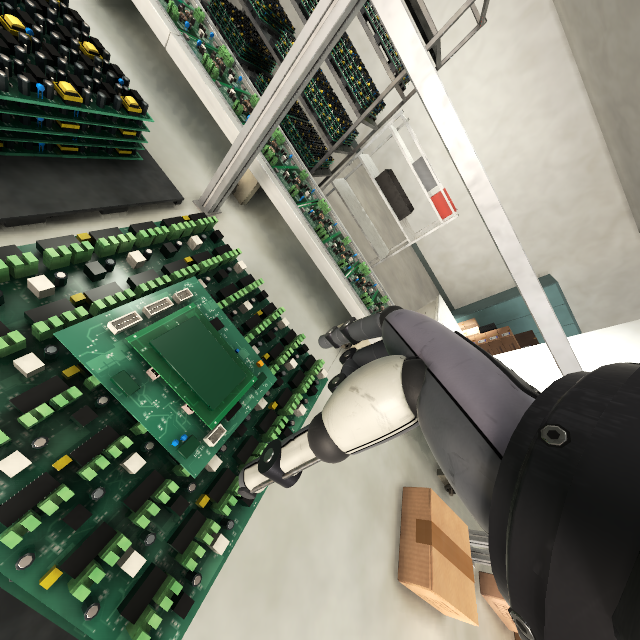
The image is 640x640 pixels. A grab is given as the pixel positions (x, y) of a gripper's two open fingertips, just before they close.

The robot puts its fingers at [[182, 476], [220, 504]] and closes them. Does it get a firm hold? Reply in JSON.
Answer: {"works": false, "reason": "finger_hits_object"}

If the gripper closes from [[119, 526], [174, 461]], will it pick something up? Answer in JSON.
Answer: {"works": false, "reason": "blocked"}

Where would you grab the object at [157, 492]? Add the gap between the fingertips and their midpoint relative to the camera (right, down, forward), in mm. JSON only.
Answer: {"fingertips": [[123, 478], [167, 512]], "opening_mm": 47, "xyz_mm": [-143, 144, 198]}

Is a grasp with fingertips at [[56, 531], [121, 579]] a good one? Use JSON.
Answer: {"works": true}

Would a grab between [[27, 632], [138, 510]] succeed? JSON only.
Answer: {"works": false, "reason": "blocked"}

